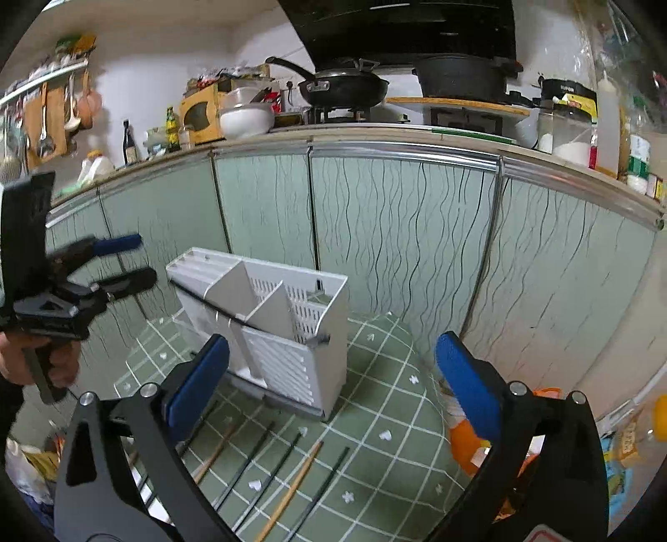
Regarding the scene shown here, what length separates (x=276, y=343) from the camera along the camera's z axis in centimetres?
22.5

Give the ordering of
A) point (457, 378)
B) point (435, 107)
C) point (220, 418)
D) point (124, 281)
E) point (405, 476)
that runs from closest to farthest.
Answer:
point (457, 378), point (124, 281), point (405, 476), point (220, 418), point (435, 107)

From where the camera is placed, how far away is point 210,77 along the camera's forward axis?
0.863m

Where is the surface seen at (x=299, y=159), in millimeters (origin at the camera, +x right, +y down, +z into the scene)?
(-81, -279, 626)

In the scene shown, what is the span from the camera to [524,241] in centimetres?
39.6

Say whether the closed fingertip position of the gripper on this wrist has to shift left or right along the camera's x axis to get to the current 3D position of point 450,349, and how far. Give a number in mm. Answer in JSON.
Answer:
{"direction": "right", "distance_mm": 50}

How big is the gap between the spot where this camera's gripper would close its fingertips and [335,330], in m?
0.125

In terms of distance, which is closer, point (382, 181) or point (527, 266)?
point (527, 266)

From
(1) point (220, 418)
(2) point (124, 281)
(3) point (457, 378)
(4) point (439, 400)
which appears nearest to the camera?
(3) point (457, 378)

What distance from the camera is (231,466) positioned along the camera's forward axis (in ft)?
0.760

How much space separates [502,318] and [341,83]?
2.600 feet

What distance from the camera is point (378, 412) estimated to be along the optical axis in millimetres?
307

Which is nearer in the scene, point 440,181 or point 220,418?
point 220,418

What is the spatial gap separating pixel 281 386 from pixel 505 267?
473 mm

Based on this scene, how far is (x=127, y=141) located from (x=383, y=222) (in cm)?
126.4

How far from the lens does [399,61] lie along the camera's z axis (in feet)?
2.565

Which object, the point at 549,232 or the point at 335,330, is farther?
the point at 549,232

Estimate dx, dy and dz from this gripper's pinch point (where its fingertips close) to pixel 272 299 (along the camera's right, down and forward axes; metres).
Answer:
(-0.066, 0.001, 0.153)

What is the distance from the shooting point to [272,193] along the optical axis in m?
0.734

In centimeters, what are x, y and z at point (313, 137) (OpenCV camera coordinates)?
(-4.3, -32.3, 58.3)

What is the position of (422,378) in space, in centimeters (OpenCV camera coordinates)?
(14.1, 17.1, 35.0)

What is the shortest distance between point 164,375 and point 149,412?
1.322ft

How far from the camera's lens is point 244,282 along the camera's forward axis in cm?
31.2

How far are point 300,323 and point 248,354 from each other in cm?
8.0

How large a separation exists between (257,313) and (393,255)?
42.2cm

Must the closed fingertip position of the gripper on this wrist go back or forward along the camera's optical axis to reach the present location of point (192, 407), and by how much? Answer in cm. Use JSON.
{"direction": "back", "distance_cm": 6.0}

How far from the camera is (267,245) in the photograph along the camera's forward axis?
0.858 m
